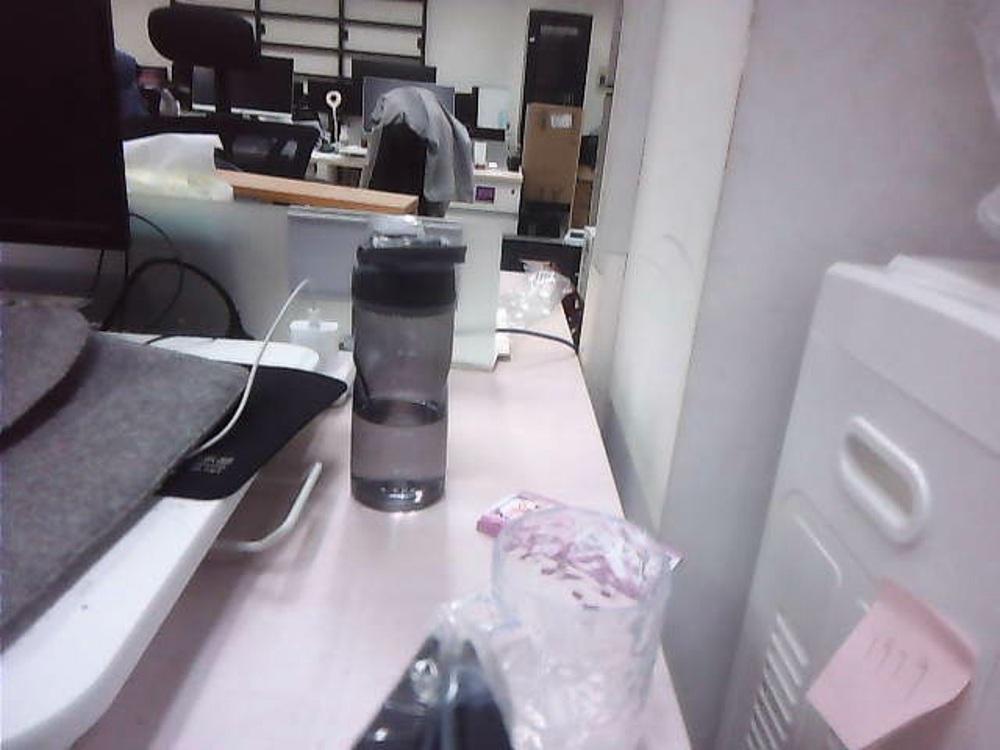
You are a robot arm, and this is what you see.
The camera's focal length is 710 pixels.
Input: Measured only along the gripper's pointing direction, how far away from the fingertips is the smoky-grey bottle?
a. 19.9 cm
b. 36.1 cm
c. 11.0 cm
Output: b
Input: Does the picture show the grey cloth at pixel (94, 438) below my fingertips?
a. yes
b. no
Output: b
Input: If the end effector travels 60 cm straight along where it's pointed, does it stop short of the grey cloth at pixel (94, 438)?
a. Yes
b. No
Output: b
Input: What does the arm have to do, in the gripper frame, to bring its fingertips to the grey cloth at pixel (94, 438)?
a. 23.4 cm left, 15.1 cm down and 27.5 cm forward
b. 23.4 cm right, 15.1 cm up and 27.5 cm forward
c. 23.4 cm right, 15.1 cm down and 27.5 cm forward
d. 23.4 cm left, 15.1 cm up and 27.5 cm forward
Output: a
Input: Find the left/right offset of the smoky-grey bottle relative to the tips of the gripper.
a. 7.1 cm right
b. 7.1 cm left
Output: b
